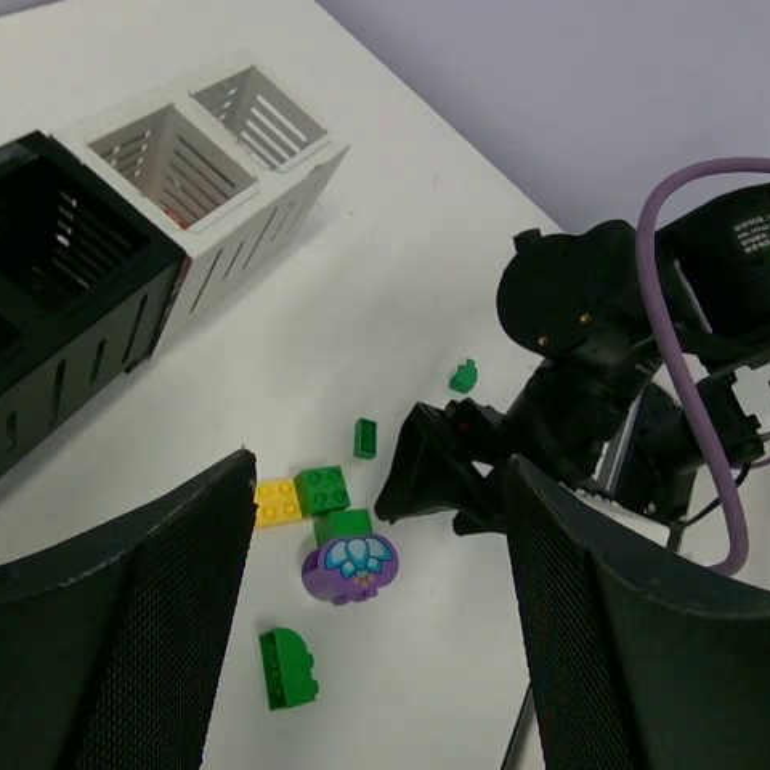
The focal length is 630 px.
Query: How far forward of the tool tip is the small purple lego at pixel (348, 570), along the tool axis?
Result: ~3.9 in
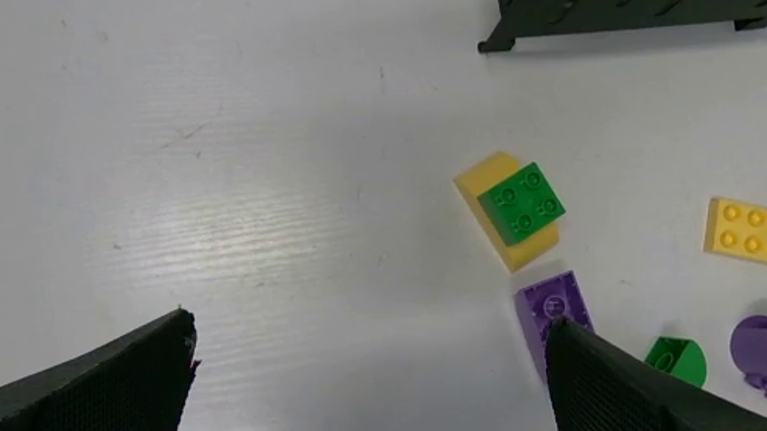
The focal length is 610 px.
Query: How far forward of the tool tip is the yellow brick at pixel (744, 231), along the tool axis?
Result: ~6.3 in
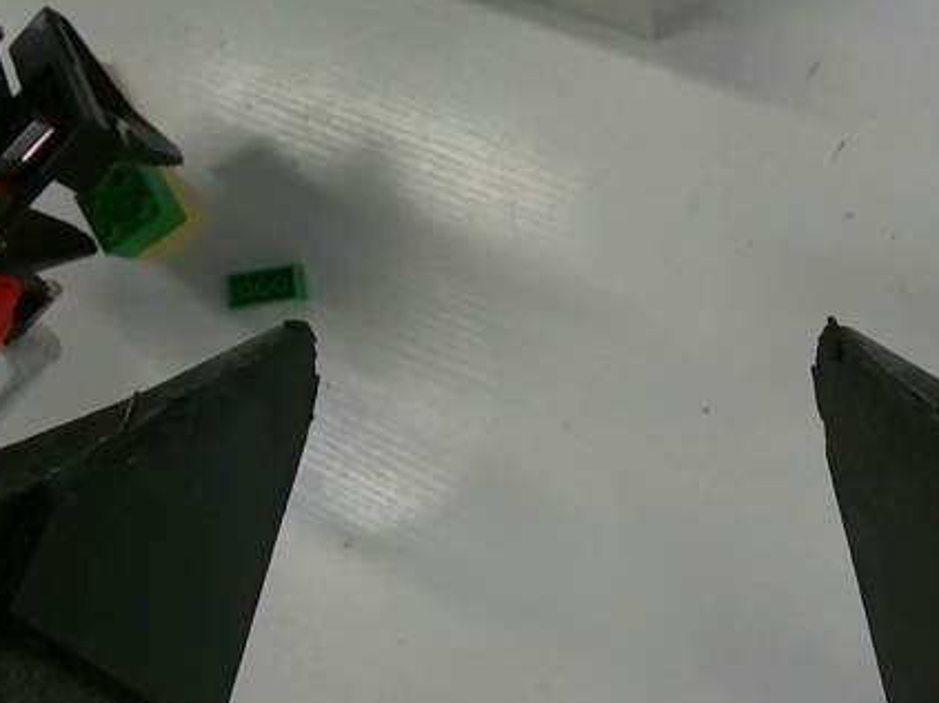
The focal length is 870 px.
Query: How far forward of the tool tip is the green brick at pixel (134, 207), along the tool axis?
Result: ~6.5 in
